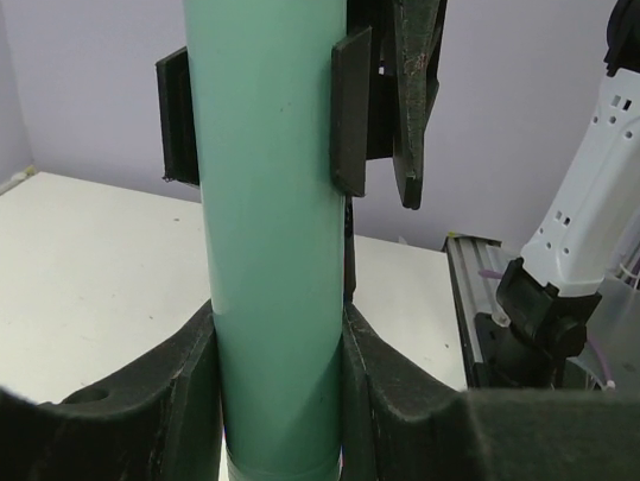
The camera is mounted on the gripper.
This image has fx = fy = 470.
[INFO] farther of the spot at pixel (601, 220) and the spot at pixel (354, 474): spot at pixel (601, 220)
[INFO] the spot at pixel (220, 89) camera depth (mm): 90
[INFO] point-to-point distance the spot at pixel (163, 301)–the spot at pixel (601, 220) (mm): 470
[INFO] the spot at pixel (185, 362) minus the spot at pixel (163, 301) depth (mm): -468
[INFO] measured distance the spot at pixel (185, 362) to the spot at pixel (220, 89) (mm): 55
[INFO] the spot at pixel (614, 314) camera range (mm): 679
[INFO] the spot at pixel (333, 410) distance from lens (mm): 116
